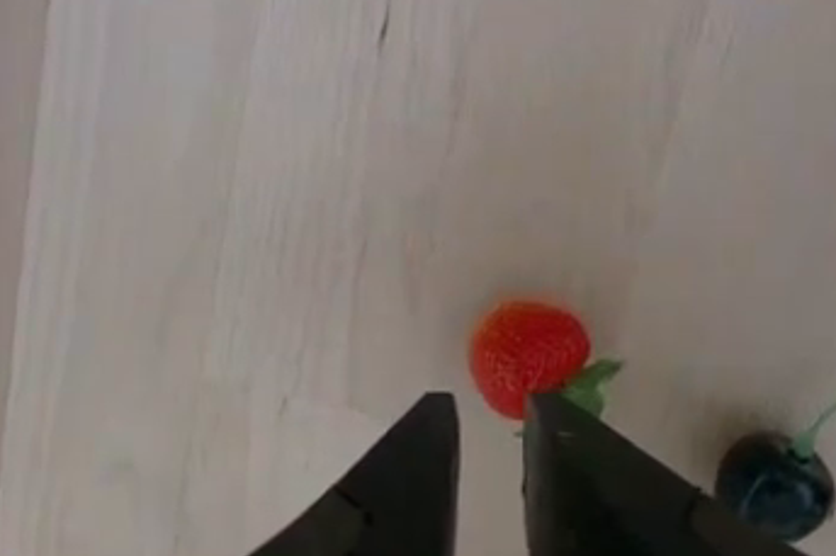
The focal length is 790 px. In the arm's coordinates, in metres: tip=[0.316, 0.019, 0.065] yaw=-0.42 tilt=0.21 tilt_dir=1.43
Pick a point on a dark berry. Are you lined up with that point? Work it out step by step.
Dark berry: pixel (776, 484)
Where the gripper would land: (477, 337)
Offset right in the picture ≈ 0.063 m
Offset up in the picture ≈ -0.029 m
Picture right, in the arm's axes = (cos(yaw), sin(yaw)) = (cos(-0.42), sin(-0.42)) = (0.913, -0.408)
Picture up, in the arm's axes = (-sin(yaw), cos(yaw)) = (0.408, 0.913)
Move = offset right × picture right + offset up × picture up = 0.063 × (0.913, -0.408) + (-0.029) × (0.408, 0.913) = (0.046, -0.052) m
New position = tip + move = (0.316, 0.019) + (0.046, -0.052) = (0.362, -0.033) m
Distance to move = √(0.046² + (-0.052)²) = 0.069 m
Lined up (within 0.02 m)? 0.069 ≥ 0.02, so no
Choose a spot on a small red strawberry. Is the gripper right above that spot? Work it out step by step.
Small red strawberry: pixel (528, 355)
Where the gripper would land: (477, 337)
Offset right in the picture ≈ 0.011 m
Offset up in the picture ≈ -0.003 m
Picture right, in the arm's axes = (cos(yaw), sin(yaw)) = (cos(-0.42), sin(-0.42)) = (0.913, -0.408)
Picture up, in the arm's axes = (-sin(yaw), cos(yaw)) = (0.408, 0.913)
Move = offset right × picture right + offset up × picture up = 0.011 × (0.913, -0.408) + (-0.003) × (0.408, 0.913) = (0.009, -0.007) m
New position = tip + move = (0.316, 0.019) + (0.009, -0.007) = (0.325, 0.012) m
Distance to move = √(0.009² + (-0.007)²) = 0.011 m
Lined up (within 0.02 m)? 0.011 < 0.02, so yes
